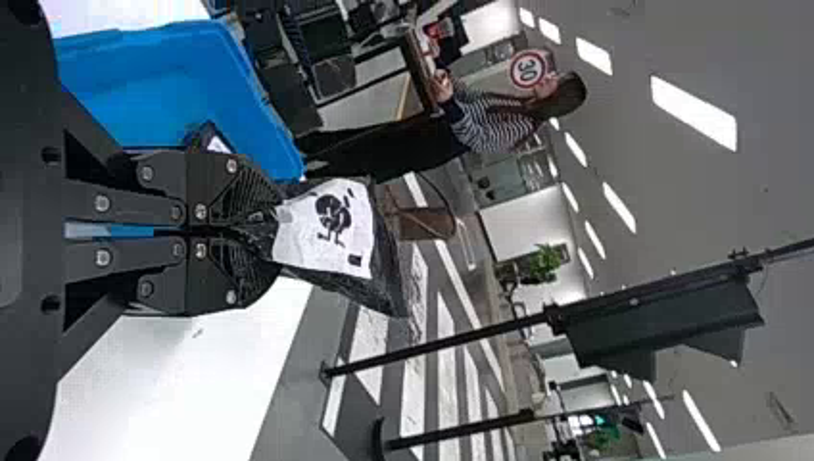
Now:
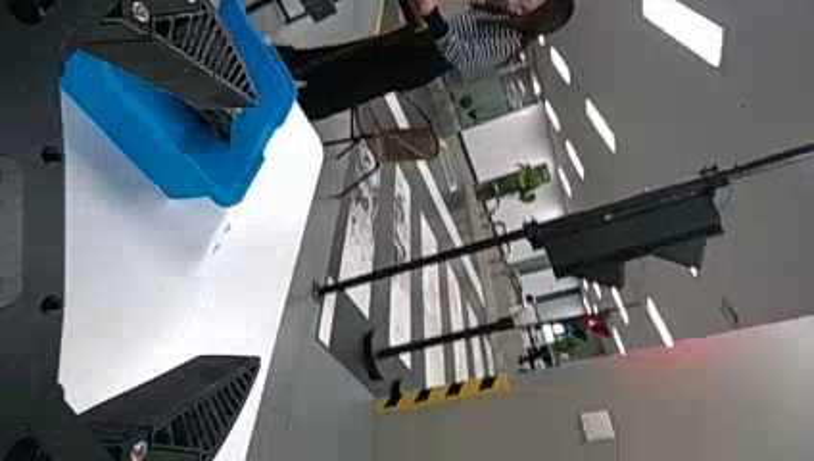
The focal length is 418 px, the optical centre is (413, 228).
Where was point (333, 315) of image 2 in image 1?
[340, 400]
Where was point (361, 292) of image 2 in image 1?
[372, 376]
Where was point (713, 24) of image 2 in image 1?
[723, 112]
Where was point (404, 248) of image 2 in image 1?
[419, 329]
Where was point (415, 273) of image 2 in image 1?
[430, 356]
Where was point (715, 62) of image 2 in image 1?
[732, 147]
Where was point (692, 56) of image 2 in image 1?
[707, 141]
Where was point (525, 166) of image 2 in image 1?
[543, 246]
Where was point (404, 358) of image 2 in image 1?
[416, 450]
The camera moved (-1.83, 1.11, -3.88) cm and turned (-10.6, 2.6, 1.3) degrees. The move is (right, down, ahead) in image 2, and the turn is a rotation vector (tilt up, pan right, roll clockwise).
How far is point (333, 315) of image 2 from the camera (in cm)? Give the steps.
In image 1: (340, 400)
Lens distortion: small
Without the rotation = (340, 400) rotated by (10.6, -2.6, -1.3) degrees = (328, 318)
Parallax in x = 328 - 333 = -5 px, too small to triangulate
Depth by eye ≈ 230.2 cm
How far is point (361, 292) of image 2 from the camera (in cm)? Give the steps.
In image 1: (372, 376)
Lens distortion: small
Without the rotation = (372, 376) rotated by (10.6, -2.6, -1.3) degrees = (357, 295)
Parallax in x = 357 - 361 = -4 px, too small to triangulate
Depth by eye ≈ 276.1 cm
